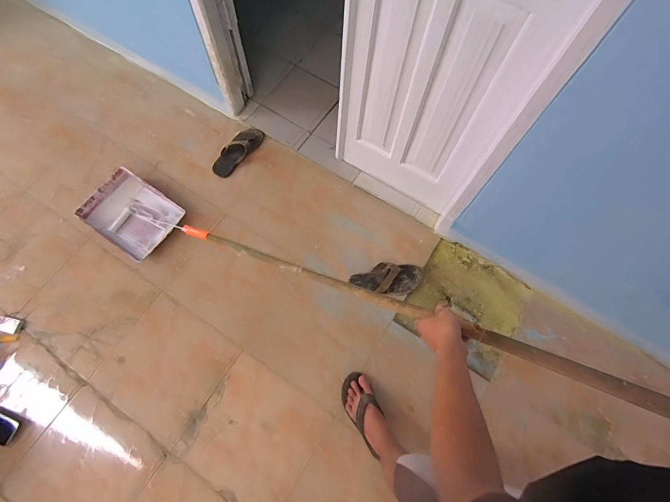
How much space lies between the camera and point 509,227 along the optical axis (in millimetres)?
1287

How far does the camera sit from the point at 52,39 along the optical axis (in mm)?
1836

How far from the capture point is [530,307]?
1.447 meters

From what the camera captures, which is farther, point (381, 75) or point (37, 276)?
point (37, 276)

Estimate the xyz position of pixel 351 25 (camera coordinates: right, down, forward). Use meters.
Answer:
(0.045, -0.650, 1.030)

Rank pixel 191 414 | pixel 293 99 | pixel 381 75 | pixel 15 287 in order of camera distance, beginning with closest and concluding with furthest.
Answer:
pixel 381 75
pixel 191 414
pixel 15 287
pixel 293 99

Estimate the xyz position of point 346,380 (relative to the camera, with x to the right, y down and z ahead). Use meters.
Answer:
(0.038, 0.460, 1.269)

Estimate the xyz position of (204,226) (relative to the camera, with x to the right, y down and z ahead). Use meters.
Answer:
(-0.550, -0.103, 1.477)

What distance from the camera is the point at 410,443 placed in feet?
4.001

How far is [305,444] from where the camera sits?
123.1 centimetres

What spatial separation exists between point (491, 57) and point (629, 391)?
78.6 cm

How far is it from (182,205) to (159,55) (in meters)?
0.715

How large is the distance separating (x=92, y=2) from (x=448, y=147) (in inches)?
62.56

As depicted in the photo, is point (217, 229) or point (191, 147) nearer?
point (217, 229)

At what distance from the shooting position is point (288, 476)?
1.191 m

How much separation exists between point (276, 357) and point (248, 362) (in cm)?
10.4

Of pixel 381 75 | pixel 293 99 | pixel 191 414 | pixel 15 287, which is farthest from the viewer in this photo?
pixel 293 99

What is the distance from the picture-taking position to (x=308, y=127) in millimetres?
1657

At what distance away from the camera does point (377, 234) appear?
150.0 cm

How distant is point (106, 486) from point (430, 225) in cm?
152.3

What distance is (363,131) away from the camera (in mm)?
1366

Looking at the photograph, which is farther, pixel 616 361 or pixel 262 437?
pixel 616 361

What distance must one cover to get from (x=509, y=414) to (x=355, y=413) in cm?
54.7
